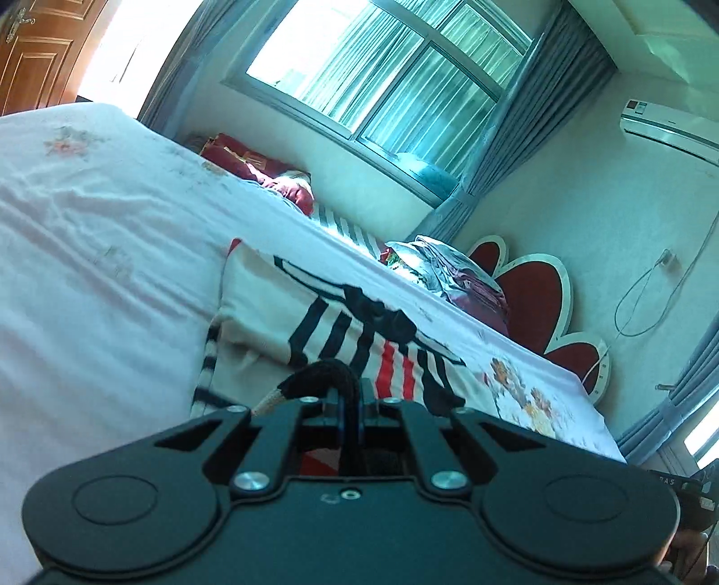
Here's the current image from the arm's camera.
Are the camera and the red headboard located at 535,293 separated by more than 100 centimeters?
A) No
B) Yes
B) Yes
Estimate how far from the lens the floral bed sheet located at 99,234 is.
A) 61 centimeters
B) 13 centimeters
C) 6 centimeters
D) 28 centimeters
D) 28 centimeters
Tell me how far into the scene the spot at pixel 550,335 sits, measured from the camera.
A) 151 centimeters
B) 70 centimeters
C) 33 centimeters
A) 151 centimeters
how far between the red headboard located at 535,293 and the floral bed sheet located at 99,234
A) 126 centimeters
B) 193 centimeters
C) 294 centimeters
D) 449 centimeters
B) 193 centimeters
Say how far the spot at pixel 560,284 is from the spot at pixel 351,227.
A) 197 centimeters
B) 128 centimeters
B) 128 centimeters
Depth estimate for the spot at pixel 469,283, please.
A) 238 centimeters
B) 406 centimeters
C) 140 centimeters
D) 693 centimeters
C) 140 centimeters
